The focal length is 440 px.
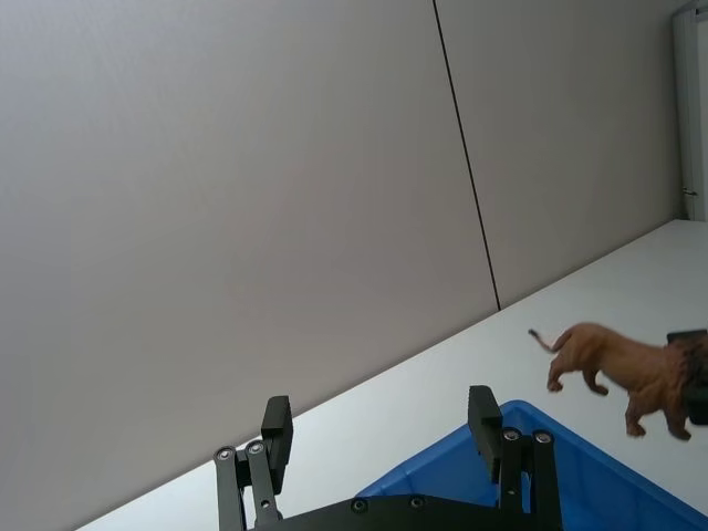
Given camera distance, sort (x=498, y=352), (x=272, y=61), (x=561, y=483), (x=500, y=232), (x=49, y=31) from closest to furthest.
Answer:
(x=561, y=483)
(x=49, y=31)
(x=272, y=61)
(x=498, y=352)
(x=500, y=232)

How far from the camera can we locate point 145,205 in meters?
0.464

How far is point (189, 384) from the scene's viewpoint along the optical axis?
51.2cm

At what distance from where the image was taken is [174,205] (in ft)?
1.559

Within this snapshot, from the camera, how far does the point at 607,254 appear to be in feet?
2.478

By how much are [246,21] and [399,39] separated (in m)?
0.193

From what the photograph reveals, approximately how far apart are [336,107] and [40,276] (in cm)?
37.0

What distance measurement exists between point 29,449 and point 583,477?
1.742 feet

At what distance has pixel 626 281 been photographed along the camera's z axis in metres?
0.656

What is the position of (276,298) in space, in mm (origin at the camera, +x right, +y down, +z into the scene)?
(-98, 49, 539)

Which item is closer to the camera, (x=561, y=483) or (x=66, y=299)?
(x=561, y=483)

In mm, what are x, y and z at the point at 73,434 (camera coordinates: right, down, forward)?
(-306, 191, 468)

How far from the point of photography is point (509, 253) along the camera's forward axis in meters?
0.682

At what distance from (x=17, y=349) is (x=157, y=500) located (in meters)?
0.222

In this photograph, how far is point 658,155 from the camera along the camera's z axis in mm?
770

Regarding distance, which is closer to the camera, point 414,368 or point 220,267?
point 220,267

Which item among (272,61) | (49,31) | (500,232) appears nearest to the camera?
(49,31)

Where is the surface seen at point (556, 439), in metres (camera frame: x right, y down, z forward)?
(0.158, 0.142, 0.340)

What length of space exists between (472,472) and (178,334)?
1.125ft

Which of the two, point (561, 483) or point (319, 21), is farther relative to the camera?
point (319, 21)

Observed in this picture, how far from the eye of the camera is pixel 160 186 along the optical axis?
0.467m

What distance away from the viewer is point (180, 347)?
50.1 cm

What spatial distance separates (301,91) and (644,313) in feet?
1.707
